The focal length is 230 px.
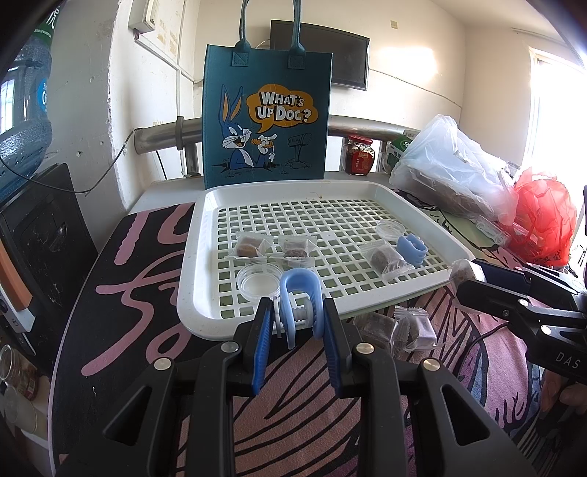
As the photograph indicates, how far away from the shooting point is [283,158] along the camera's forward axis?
1.445ft

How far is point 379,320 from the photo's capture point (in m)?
0.16

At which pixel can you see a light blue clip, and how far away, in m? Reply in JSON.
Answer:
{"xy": [300, 277], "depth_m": 0.123}

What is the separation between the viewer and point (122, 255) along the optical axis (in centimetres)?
22.6

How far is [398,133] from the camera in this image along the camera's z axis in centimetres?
55.9

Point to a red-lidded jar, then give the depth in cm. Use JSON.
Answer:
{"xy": [360, 154], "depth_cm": 51.5}

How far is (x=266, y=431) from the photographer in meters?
0.10

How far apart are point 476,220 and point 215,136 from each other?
0.55 m

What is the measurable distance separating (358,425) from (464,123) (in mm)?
2753

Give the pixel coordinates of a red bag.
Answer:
(543,217)

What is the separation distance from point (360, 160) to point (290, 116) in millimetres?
218

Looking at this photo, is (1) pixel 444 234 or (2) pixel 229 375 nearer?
(2) pixel 229 375

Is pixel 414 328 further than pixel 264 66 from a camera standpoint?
No

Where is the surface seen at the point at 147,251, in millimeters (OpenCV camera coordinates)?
(-185, 6, 239)

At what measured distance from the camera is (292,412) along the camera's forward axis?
4.64 inches

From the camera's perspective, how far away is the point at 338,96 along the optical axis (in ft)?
4.60

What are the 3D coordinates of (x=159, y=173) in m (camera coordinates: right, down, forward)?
(-0.407, -0.218, 0.561)

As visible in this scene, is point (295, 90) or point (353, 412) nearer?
point (353, 412)

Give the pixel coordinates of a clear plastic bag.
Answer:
[451,165]

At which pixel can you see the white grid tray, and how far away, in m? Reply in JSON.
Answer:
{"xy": [206, 206], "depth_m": 0.275}

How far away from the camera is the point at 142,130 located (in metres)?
0.38

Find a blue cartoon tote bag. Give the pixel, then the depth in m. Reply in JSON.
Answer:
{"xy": [266, 117], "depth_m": 0.391}

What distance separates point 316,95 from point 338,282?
37.8 cm
